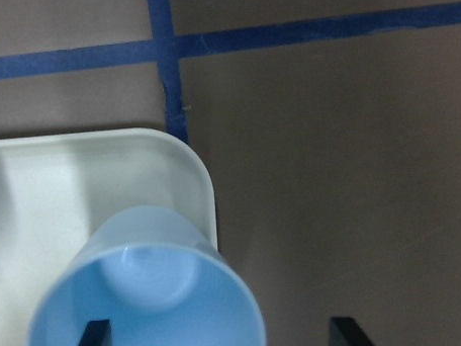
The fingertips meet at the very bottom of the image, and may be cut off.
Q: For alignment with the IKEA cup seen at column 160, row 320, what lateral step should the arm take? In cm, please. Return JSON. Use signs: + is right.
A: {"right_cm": -2.3}
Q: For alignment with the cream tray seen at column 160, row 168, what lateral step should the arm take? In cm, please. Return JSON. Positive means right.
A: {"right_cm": -2.3}
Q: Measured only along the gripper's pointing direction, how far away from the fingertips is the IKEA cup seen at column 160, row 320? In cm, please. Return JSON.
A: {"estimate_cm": 5.8}
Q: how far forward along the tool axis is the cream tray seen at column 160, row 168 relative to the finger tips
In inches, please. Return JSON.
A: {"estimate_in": 2.5}
